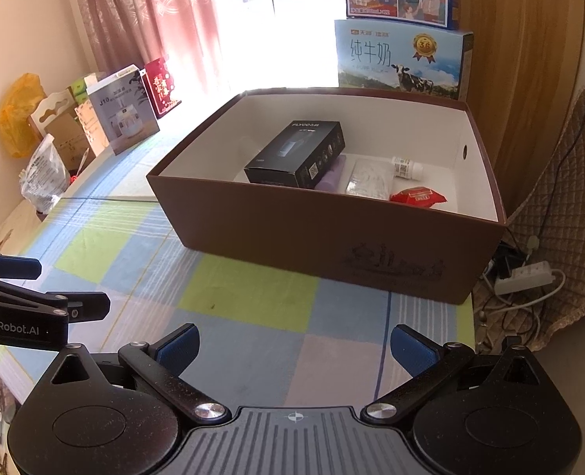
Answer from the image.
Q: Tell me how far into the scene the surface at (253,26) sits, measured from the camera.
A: Somewhere near 135.5cm.
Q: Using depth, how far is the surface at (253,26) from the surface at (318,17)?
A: approx 37.1cm
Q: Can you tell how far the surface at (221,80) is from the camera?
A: I'd estimate 148.0cm.
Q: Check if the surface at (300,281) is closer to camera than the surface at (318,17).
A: Yes
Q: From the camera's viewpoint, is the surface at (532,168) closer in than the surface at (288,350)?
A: No
